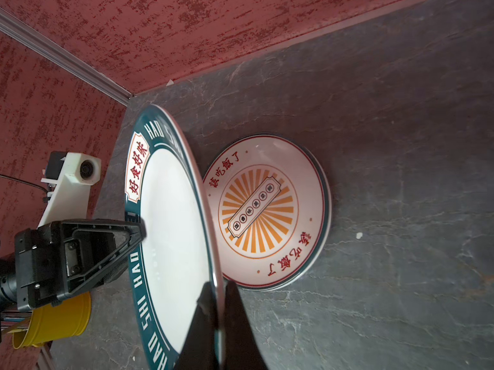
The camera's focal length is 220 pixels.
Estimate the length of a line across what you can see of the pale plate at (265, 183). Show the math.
True size: about 19.4 cm
Edge pixels: (255, 135), (287, 284)
Size in the image = sqrt((287 - 255)^2 + (284 - 135)^2) = 152 px
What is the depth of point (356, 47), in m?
0.305
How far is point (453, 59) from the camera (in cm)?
23.6
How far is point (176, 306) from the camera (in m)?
0.156
